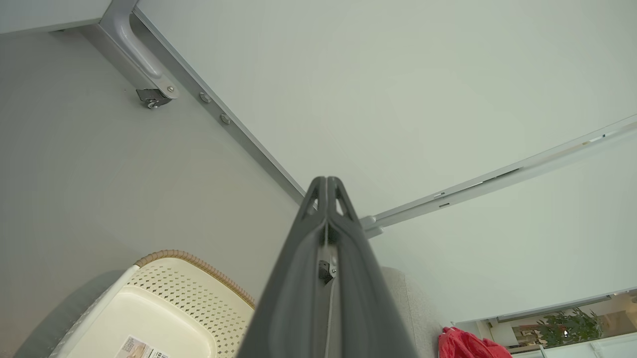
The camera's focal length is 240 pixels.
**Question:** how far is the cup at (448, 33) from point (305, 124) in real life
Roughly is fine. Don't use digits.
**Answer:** Not in the image.

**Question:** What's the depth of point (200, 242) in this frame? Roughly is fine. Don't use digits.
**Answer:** Fifty-three centimetres.

